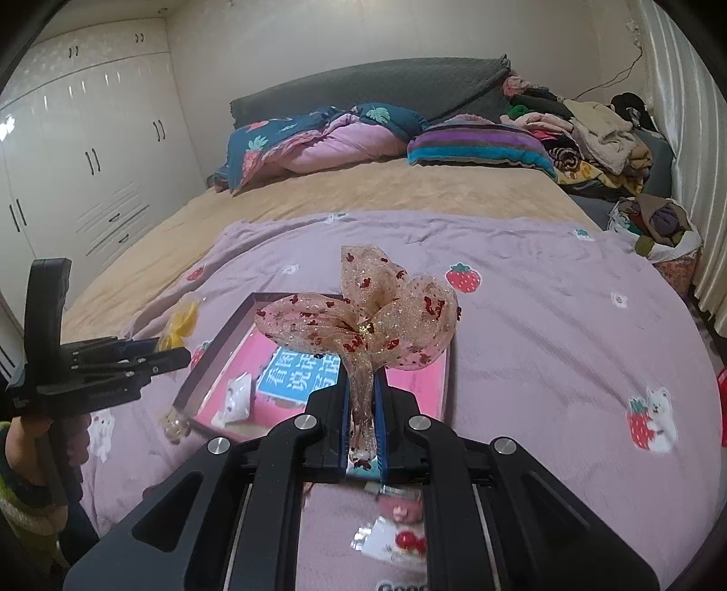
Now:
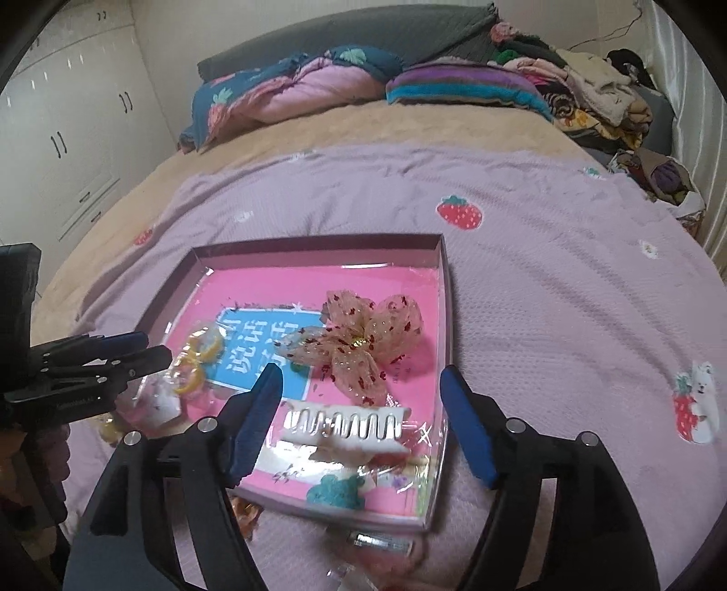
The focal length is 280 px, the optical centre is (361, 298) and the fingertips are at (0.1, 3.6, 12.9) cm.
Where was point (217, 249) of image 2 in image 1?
[274, 296]
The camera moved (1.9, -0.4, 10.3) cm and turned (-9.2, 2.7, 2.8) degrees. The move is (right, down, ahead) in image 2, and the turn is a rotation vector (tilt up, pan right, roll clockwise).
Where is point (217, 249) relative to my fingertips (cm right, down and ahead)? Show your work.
Match in image 1: (274, 296)
Lens distortion: too large to triangulate
Depth ≈ 30.3 cm
Right of the camera ≈ -17.3 cm
Down from the camera ≈ -5.9 cm
Offset = (right, down, depth) − fingertips = (-17.3, -5.9, 30.3) − (0.1, 3.6, 12.9) = (-17.4, -9.5, 17.4) cm
Between the fingers? no
